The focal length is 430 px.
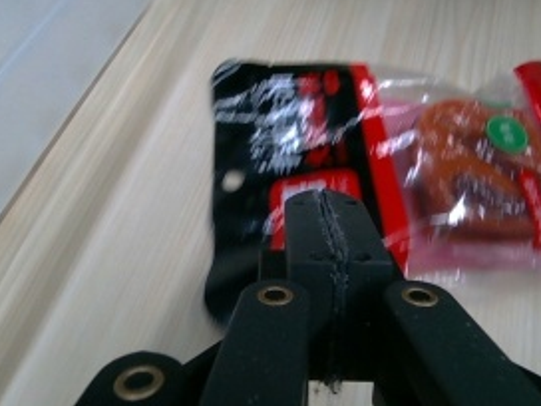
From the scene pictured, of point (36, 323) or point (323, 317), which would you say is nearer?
point (323, 317)

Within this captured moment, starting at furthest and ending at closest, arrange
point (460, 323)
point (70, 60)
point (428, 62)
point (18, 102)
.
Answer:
point (428, 62) → point (70, 60) → point (18, 102) → point (460, 323)

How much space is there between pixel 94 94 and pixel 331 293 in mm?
147

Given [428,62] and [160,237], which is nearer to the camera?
[160,237]

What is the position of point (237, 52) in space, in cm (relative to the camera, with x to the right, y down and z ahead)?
(-1.5, -6.9, 19.9)

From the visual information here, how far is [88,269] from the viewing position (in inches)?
5.84

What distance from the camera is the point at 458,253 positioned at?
0.496 ft

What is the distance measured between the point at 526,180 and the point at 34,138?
0.177 meters

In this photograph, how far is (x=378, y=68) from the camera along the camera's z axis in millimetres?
199

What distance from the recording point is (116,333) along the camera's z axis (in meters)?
0.140

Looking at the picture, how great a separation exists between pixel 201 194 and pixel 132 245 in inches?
1.23

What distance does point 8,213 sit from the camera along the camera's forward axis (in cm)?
15.4

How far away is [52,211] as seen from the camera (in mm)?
156

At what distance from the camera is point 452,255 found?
15.2 cm

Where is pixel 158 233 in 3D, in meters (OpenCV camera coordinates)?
(-0.040, 0.011, 0.156)

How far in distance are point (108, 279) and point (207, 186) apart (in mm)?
49

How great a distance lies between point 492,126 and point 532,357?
8.5 cm

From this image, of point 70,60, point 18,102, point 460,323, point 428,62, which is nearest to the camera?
point 460,323

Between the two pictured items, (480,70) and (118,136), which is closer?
(118,136)

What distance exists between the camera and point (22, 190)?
0.520ft

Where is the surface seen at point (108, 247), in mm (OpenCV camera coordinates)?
(-57, 16, 152)

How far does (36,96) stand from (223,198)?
0.070 meters

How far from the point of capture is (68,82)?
0.526 ft
